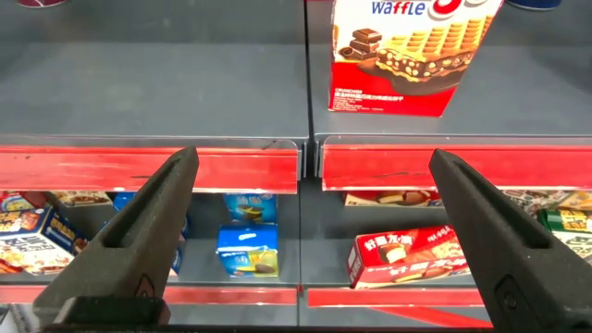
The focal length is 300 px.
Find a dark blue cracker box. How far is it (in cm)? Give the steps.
Pixel: (247, 241)
Opposite edges: (216, 251), (277, 251)
Apparent span = 277 - 216 = 61 px
Real span ≈ 9.7 cm
Depth = focal length × real span / apparent span = 300 × 9.7 / 61 = 47.7 cm
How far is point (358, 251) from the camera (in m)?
0.510
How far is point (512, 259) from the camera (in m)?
0.077
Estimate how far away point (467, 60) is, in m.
0.210
